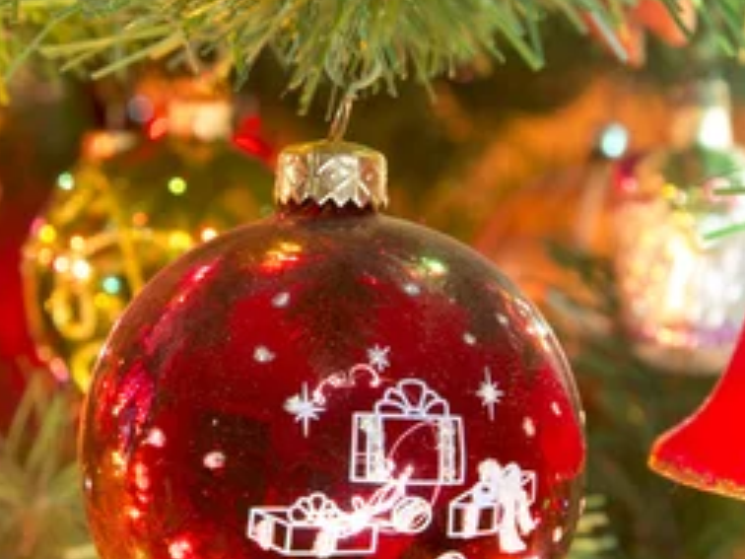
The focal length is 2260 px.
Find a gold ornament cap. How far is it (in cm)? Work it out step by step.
Location: (332, 175)
Edge pixels: (279, 173), (385, 181)
Apparent size = sqrt((385 - 279)^2 + (181 - 173)^2) = 106 px
Actual size ≈ 1.3 cm
Depth = focal length * actual size / apparent size = 2260 * 1.3 / 106 = 27.7 cm
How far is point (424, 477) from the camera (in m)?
0.254
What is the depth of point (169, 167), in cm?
38.6
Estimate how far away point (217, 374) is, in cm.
25.8
